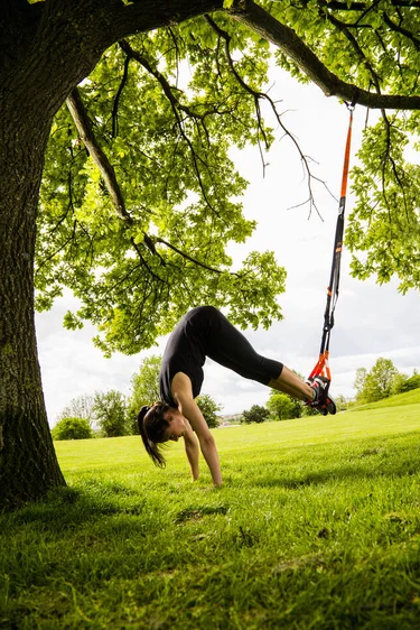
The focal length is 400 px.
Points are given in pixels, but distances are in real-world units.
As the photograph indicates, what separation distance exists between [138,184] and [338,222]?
6.47 meters

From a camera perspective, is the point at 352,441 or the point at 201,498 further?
the point at 352,441

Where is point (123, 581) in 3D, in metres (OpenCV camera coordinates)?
(-0.46, 1.43, 2.17)

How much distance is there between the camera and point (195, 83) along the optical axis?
32.9 ft

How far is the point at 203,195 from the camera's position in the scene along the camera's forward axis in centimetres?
1057

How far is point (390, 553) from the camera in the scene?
2135mm

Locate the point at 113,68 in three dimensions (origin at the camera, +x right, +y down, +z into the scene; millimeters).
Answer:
(-2139, -5459, 8777)

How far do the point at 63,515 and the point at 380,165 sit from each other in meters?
9.89

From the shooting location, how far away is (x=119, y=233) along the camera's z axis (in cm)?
945

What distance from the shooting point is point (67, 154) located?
8.89 metres

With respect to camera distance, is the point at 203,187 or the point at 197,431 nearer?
the point at 197,431

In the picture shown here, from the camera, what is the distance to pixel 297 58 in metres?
5.56

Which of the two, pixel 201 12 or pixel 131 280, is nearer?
pixel 201 12

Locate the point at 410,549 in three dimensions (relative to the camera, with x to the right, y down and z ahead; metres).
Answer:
(1.05, 1.23, 2.14)

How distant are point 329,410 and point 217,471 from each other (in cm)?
151

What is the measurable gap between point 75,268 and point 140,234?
398cm

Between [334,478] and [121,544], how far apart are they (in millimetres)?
2864

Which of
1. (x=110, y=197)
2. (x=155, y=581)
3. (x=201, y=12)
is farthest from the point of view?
(x=110, y=197)

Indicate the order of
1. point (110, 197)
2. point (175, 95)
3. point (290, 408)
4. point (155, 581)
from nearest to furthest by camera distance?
point (155, 581) < point (110, 197) < point (175, 95) < point (290, 408)

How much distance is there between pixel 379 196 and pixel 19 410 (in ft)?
32.7

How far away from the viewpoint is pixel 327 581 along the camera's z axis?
191 cm

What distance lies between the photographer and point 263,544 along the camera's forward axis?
2522 millimetres

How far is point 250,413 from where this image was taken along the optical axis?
59067 mm
